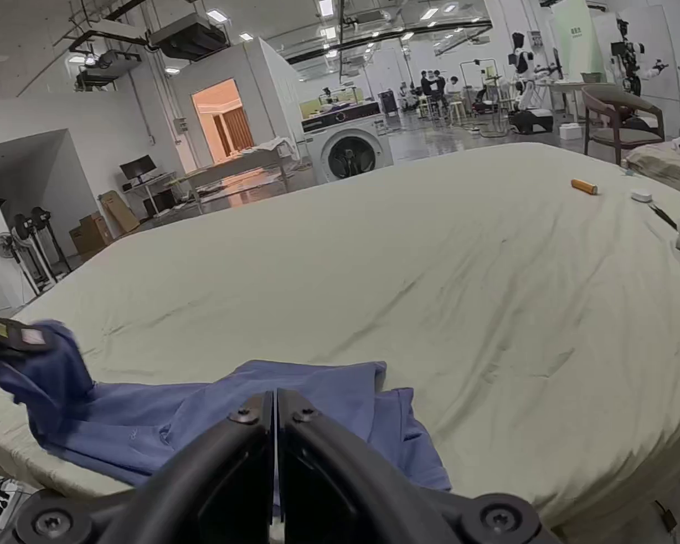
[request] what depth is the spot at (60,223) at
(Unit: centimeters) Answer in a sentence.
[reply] It's 450.2 cm away.
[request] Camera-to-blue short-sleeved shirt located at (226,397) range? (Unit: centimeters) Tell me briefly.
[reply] About 29.8 cm.
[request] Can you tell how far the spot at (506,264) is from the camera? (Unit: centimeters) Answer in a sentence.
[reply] Its depth is about 43.4 cm.
